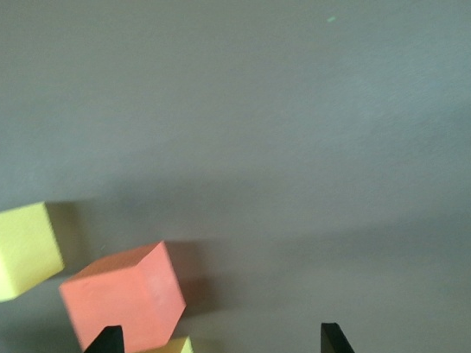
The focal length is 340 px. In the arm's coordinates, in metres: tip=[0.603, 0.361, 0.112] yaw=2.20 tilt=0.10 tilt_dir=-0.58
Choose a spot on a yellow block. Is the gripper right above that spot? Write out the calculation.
Yellow block: pixel (13, 254)
Going straight down, the gripper lands at: (243, 259)
Offset right in the picture ≈ -0.162 m
Offset up in the picture ≈ 0.017 m
Picture right, in the arm's axes = (cos(yaw), sin(yaw)) = (cos(2.20), sin(2.20)) = (-0.589, 0.808)
Picture up, in the arm's axes = (-sin(yaw), cos(yaw)) = (-0.808, -0.589)
Move = offset right × picture right + offset up × picture up = -0.162 × (-0.589, 0.808) + 0.017 × (-0.808, -0.589) = (0.082, -0.141) m
Target = tip + move = (0.603, 0.361) + (0.082, -0.141) = (0.685, 0.220) m
Length of the move = √(0.082² + (-0.141)²) = 0.163 m
Lined up (within 0.02 m)? 0.163 ≥ 0.02, so no
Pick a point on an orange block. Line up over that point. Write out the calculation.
Orange block: pixel (128, 289)
Going straight down, the gripper lands at: (243, 259)
Offset right in the picture ≈ -0.073 m
Offset up in the picture ≈ -0.004 m
Picture right, in the arm's axes = (cos(yaw), sin(yaw)) = (cos(2.20), sin(2.20)) = (-0.589, 0.808)
Picture up, in the arm's axes = (-sin(yaw), cos(yaw)) = (-0.808, -0.589)
Move = offset right × picture right + offset up × picture up = -0.073 × (-0.589, 0.808) + (-0.004) × (-0.808, -0.589) = (0.046, -0.057) m
Target = tip + move = (0.603, 0.361) + (0.046, -0.057) = (0.649, 0.304) m
Length of the move = √(0.046² + (-0.057)²) = 0.073 m
Lined up already (within 0.02 m)? 0.073 ≥ 0.02, so no
